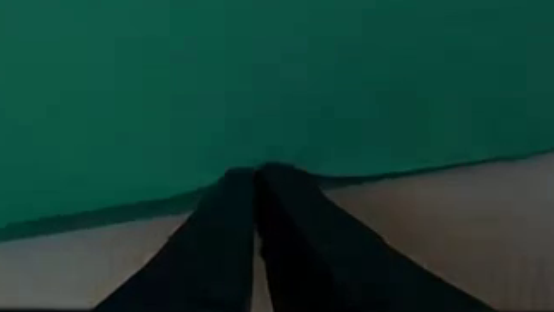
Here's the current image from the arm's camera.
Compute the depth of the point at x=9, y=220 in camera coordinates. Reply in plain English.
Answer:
Along the camera's viewing axis, the point at x=9, y=220 is 120 mm out.
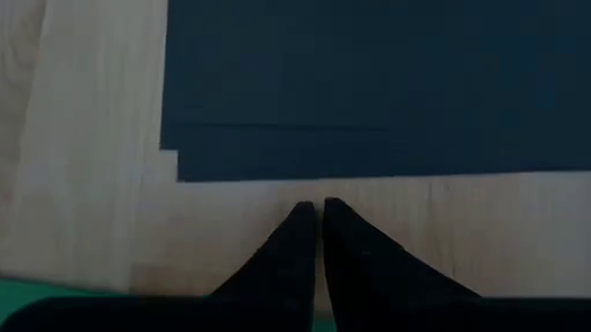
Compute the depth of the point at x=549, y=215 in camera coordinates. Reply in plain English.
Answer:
Along the camera's viewing axis, the point at x=549, y=215 is 110 mm out.
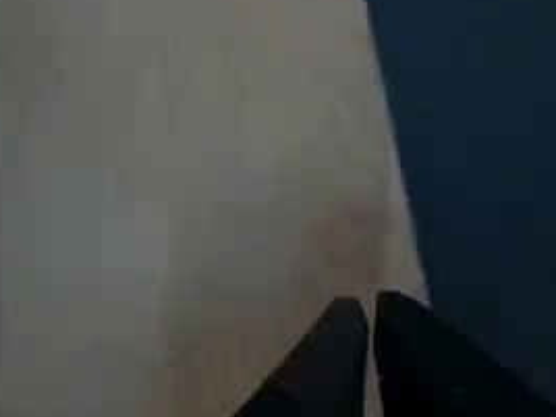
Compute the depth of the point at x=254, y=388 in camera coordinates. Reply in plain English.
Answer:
Along the camera's viewing axis, the point at x=254, y=388 is 132 mm out.
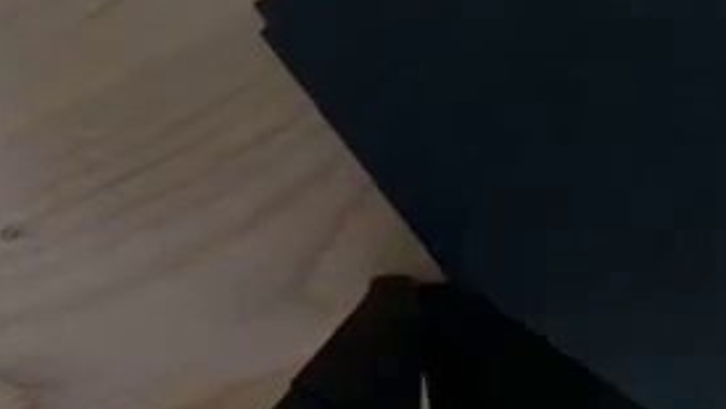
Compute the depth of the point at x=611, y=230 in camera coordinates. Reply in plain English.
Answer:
Along the camera's viewing axis, the point at x=611, y=230 is 106 mm out.
